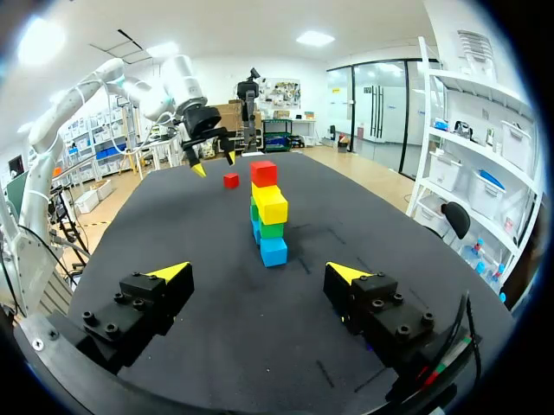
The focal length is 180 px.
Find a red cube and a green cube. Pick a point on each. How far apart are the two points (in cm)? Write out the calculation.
Red cube: pixel (262, 170), depth ≈ 24.9 cm
Green cube: pixel (268, 231), depth ≈ 24.3 cm
Difference across the image ≈ 8.3 cm
Depth difference = 24.9 − 24.3 = 0.6 cm
Distance = √(difference across the image² + depth difference²) = √(8.3² + 0.6²) = 8.3 cm
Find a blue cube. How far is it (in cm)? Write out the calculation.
Position in the image: (273, 248)
Edges: (260, 252), (286, 252)
Size in the image = 286 − 260 = 26 px
True size ≈ 3.4 cm
Depth = focal length × true size / size in the image = 180 × 3.4 / 26 = 23.5 cm
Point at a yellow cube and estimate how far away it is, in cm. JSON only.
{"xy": [272, 205], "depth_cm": 21.9}
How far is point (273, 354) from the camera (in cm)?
12.9
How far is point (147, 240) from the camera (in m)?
0.283
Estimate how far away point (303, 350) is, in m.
0.131
